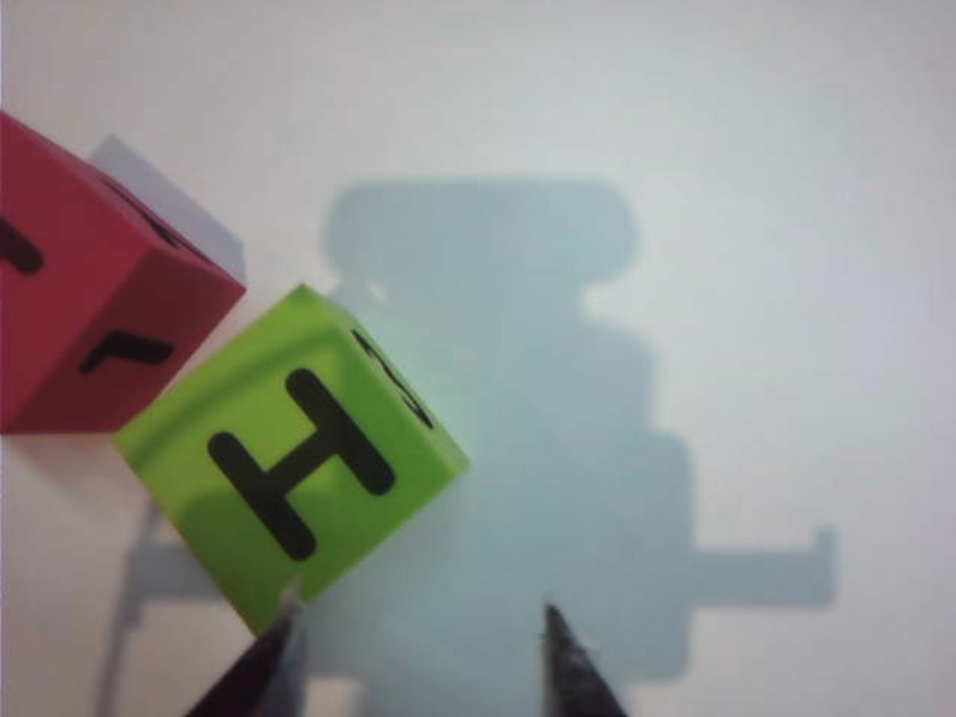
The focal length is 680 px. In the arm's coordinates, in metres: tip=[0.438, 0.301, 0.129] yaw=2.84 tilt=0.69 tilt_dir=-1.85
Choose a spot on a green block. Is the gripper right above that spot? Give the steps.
Green block: at (292, 456)
Spot straight below the gripper: (462, 541)
Offset right in the picture ≈ -0.032 m
Offset up in the picture ≈ 0.022 m
Picture right, in the arm's axes = (cos(yaw), sin(yaw)) = (cos(2.84), sin(2.84)) = (-0.955, 0.297)
Picture up, in the arm's axes = (-sin(yaw), cos(yaw)) = (-0.297, -0.955)
Move = offset right · picture right + offset up · picture up = -0.032 · (-0.955, 0.297) + 0.022 · (-0.297, -0.955) = (0.024, -0.031) m
Target = tip + move = (0.438, 0.301) + (0.024, -0.031) = (0.462, 0.270) m
Distance to move = √(0.024² + (-0.031)²) = 0.039 m
Lined up (within 0.02 m)? 0.039 ≥ 0.02, so no
